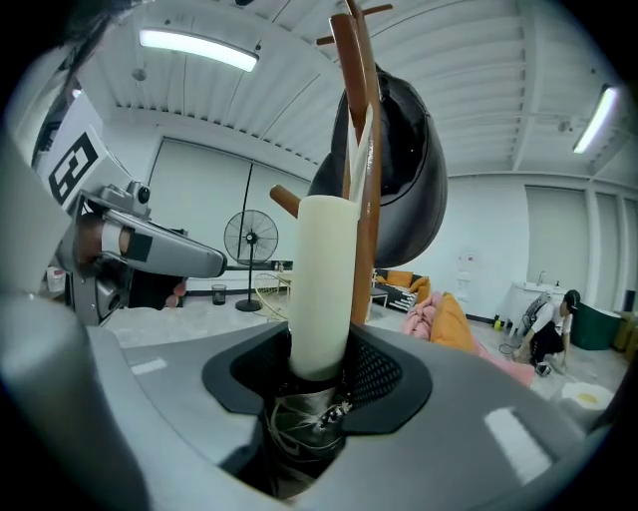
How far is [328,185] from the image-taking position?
171mm

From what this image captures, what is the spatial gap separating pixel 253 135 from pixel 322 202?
3154 millimetres

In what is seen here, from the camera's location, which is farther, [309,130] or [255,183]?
[255,183]

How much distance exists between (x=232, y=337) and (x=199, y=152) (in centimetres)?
326.5

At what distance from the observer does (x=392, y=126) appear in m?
0.14

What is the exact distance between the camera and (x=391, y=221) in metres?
0.13

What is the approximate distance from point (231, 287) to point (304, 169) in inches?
110.12

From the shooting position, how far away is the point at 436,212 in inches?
3.29

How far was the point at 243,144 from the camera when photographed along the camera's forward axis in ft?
7.23

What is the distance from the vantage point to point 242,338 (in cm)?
6.9

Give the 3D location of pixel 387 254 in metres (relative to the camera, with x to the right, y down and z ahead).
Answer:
(0.056, 0.003, 0.119)

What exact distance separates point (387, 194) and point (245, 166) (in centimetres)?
312.9

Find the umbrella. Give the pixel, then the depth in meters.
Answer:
[322,283], 0.081 meters

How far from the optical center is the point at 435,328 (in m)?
0.31

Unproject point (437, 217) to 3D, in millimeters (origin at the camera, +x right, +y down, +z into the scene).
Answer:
(76, -22, 83)

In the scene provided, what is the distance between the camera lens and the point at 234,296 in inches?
89.50

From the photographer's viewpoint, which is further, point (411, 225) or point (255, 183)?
point (255, 183)

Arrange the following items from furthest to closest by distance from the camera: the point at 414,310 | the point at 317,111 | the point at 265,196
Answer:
the point at 265,196
the point at 317,111
the point at 414,310
